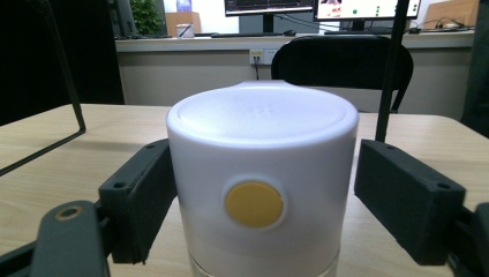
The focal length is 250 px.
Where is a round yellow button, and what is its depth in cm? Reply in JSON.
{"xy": [254, 199], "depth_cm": 5.2}
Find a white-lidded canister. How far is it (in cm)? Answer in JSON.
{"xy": [262, 134], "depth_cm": 6.1}
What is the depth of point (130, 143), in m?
0.37
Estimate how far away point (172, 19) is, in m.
4.23
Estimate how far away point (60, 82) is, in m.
1.38
